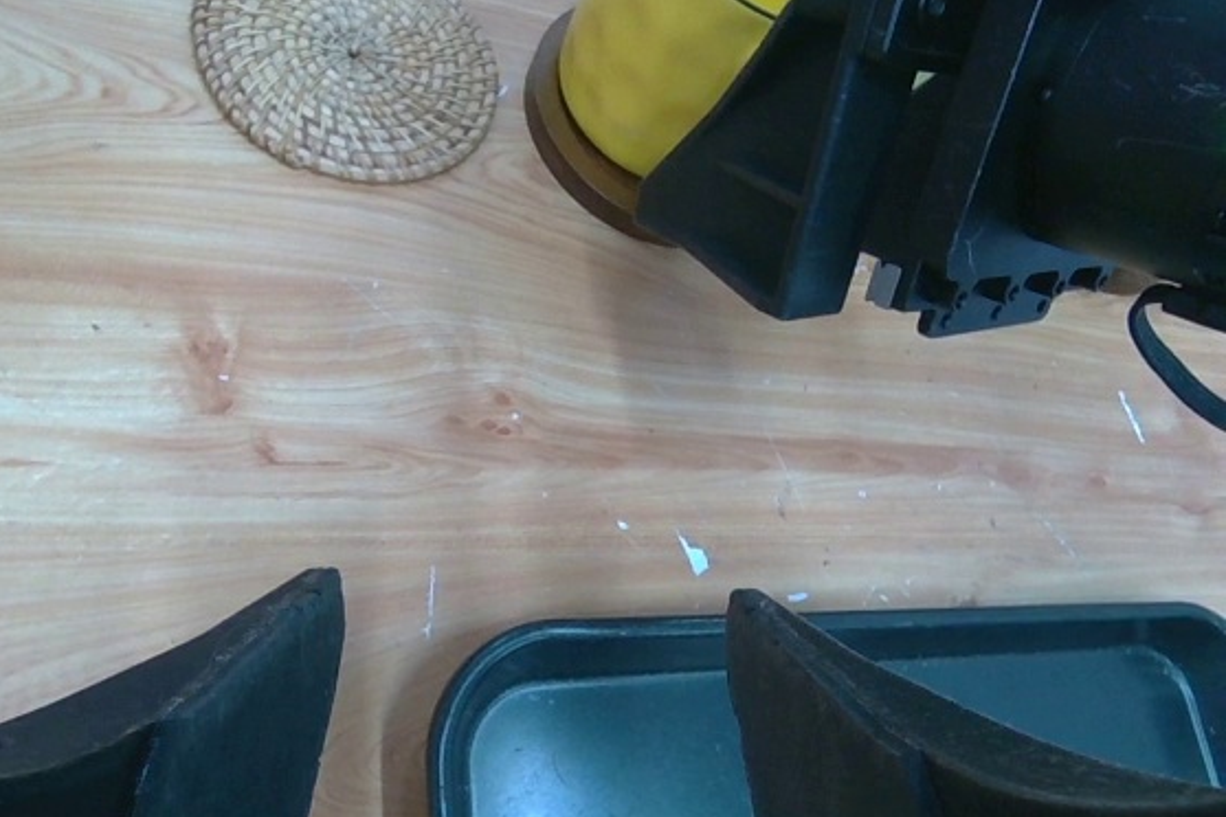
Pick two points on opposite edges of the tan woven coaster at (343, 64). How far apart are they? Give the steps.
True size: about 10.6 cm
Opposite edges: (203, 71), (497, 71)
Size in pixels = 497 - 203 = 294 px
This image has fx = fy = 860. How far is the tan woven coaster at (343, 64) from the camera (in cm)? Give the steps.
Distance = focal length * true size / size in pixels = 860 * 10.6 / 294 = 31.0 cm
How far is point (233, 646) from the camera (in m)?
0.106
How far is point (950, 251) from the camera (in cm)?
16.3
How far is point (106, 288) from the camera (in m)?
0.253
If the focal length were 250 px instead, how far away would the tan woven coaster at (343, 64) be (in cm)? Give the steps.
Distance = focal length * true size / size in pixels = 250 * 10.6 / 294 = 9.0 cm
